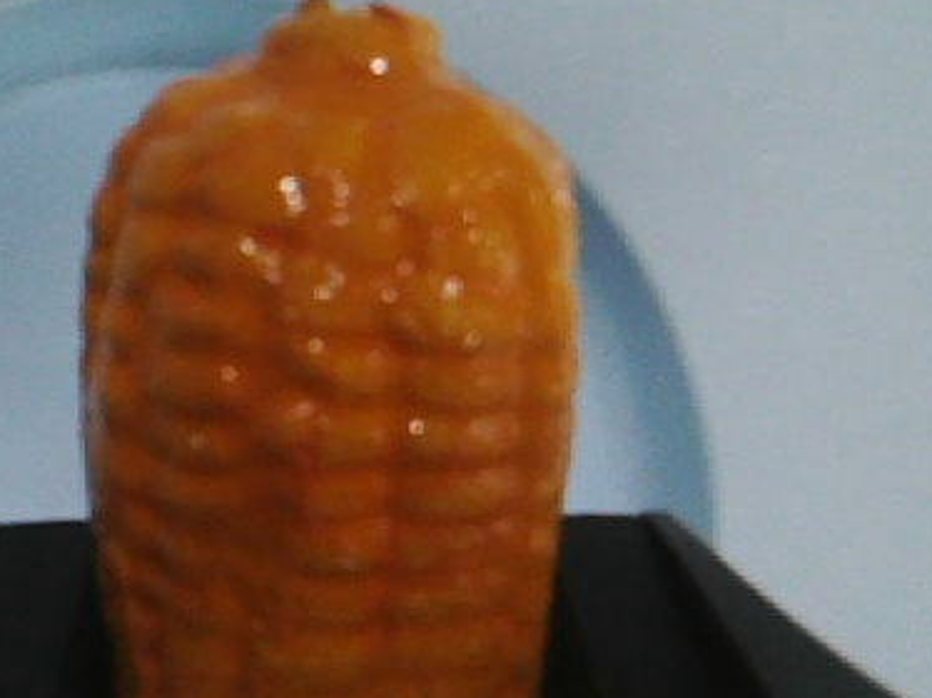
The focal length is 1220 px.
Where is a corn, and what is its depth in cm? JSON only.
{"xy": [327, 307], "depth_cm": 8.7}
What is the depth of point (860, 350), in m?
0.233
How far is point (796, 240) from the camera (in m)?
0.233
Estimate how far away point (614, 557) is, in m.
0.105
